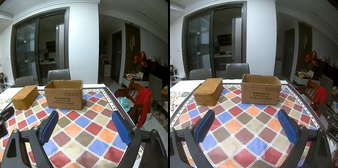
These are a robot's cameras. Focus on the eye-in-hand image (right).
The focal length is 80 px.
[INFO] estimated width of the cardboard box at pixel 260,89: 0.23 metres
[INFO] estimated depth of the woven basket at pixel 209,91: 0.46 metres
